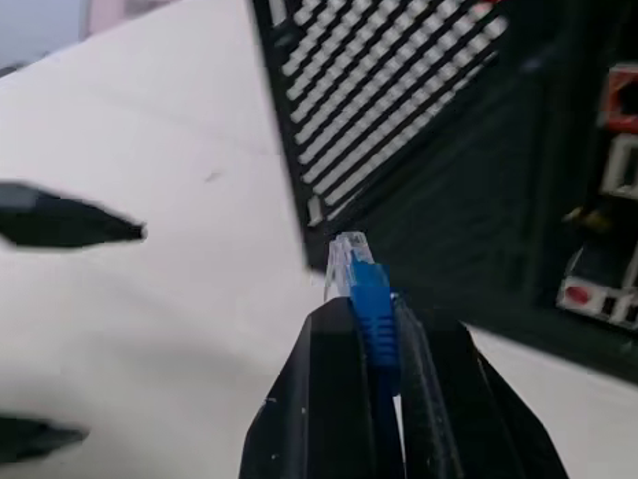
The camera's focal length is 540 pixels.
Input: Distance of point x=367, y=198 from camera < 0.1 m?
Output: No.
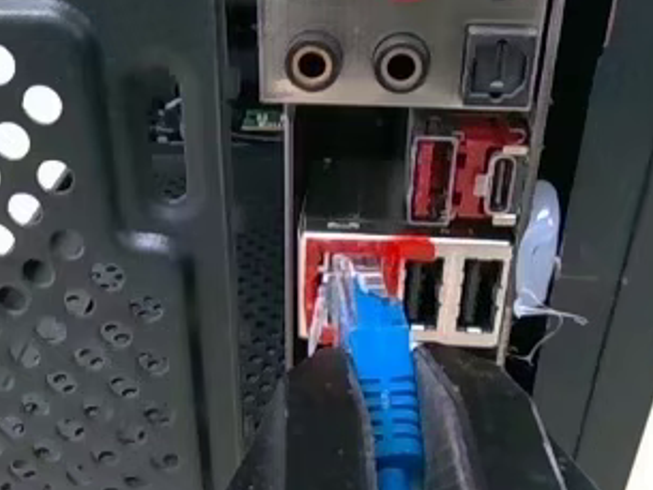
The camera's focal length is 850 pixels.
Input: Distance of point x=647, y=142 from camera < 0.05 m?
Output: No.
